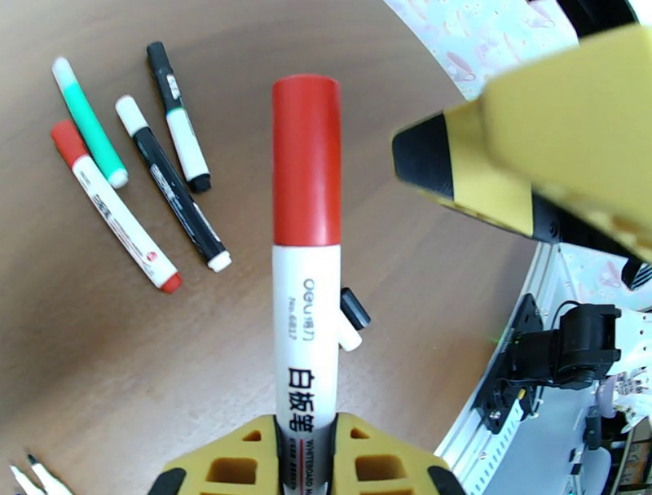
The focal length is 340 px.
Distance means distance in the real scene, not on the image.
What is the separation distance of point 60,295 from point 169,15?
269 mm

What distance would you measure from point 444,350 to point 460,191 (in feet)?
0.798

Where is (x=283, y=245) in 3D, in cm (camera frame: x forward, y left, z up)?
(7.4, 0.6, 0.3)

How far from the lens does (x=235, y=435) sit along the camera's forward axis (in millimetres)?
78

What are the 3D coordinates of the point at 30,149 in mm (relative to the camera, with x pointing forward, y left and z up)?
(169, 198, 78)

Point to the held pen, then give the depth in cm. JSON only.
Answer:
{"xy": [306, 342], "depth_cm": 7.5}

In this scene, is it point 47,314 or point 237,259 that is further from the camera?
point 237,259

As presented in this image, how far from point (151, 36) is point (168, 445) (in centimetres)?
32.6

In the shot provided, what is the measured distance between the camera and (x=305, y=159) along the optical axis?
0.230ft

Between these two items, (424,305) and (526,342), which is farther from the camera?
(526,342)

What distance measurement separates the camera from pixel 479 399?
311 mm

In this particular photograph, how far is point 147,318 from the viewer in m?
0.193

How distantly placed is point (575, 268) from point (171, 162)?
0.701 meters

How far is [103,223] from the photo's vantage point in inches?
7.49

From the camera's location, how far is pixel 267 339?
0.227 m

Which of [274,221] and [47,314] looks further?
[47,314]

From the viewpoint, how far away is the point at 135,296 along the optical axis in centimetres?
19.2

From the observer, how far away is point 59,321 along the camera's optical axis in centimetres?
16.4
